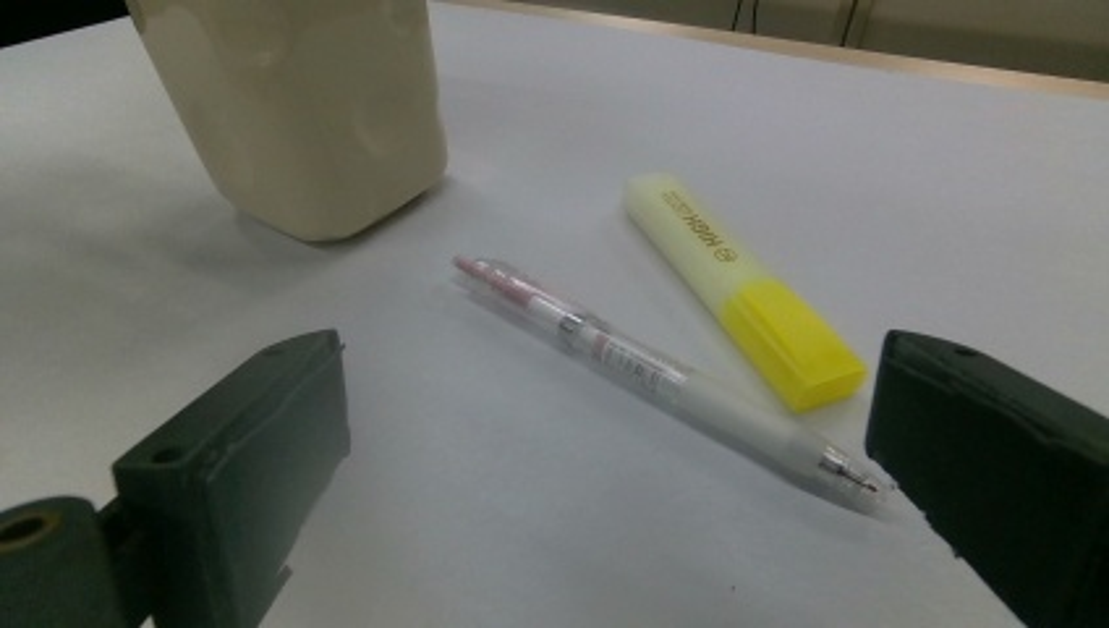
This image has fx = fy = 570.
**Question:** How broad is the yellow highlighter?
**Answer:** approximately 0.9 inches

**Question:** The pen is how far from the camera?
**Answer:** approximately 5.8 inches

**Question:** What's the z-distance of the yellow highlighter from the camera?
**Answer:** approximately 6.1 inches

